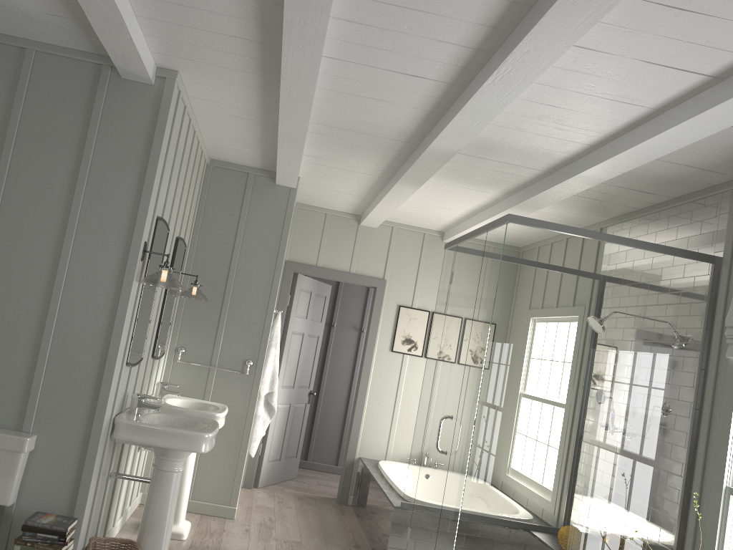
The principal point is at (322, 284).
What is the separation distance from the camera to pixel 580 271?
11.2ft

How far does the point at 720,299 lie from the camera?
11.1 ft

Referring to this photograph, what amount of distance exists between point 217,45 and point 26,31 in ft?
3.47

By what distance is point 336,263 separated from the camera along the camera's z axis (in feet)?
20.4

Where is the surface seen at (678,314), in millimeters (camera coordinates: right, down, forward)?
(1937, 158, 3442)

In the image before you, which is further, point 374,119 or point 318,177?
point 318,177

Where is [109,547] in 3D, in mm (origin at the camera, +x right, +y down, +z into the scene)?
(-1186, 1459, 3517)

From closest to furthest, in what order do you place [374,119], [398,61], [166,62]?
[398,61] < [166,62] < [374,119]

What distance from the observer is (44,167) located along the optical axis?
330cm

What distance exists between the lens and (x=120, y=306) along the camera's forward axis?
3277 millimetres

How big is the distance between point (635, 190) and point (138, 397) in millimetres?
3273

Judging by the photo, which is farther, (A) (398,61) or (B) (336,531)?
(B) (336,531)

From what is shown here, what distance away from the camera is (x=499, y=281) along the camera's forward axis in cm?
337

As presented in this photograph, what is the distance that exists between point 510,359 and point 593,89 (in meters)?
1.40

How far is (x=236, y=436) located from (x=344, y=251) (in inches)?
84.6

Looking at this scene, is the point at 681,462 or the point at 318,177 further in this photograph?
the point at 318,177

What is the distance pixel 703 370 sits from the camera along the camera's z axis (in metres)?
3.41

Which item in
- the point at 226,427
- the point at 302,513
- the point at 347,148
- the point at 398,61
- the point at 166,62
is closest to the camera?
the point at 398,61

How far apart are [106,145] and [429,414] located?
2.59 m

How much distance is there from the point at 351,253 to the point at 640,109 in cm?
363

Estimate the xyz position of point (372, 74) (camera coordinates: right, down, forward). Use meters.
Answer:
(0.24, -0.99, 2.98)

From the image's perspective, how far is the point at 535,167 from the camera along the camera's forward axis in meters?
3.87

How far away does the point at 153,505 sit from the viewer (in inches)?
140
